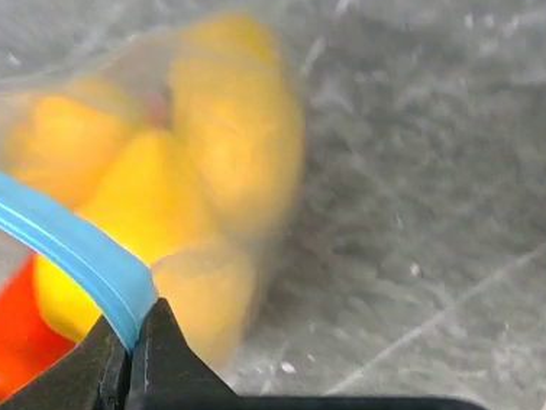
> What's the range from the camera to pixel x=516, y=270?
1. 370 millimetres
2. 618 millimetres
1
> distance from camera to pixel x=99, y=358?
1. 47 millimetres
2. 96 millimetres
2
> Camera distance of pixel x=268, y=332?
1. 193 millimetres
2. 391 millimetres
2
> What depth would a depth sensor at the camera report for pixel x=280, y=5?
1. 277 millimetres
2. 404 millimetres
2
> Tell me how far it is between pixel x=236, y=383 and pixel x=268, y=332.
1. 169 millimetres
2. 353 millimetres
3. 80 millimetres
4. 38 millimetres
4
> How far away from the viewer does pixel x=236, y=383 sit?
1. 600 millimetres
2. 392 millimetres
2
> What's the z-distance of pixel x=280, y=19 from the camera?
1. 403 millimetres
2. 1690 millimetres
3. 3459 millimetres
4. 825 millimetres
1
